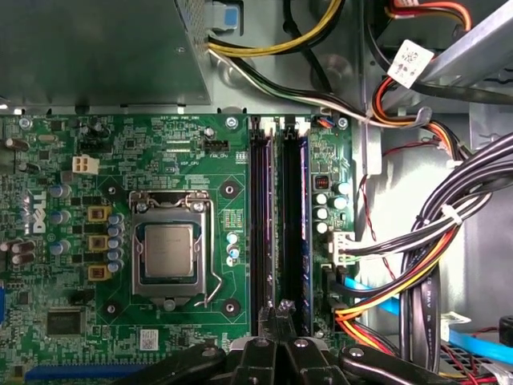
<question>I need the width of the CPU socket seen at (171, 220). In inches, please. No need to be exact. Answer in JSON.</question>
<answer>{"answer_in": 2}</answer>
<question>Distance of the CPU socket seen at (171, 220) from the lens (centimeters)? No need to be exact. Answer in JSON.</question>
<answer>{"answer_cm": 20}</answer>
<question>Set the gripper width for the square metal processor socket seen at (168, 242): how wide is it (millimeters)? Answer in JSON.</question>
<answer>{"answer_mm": 29}</answer>
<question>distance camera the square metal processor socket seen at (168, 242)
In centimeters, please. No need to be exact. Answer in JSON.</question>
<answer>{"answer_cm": 20}</answer>
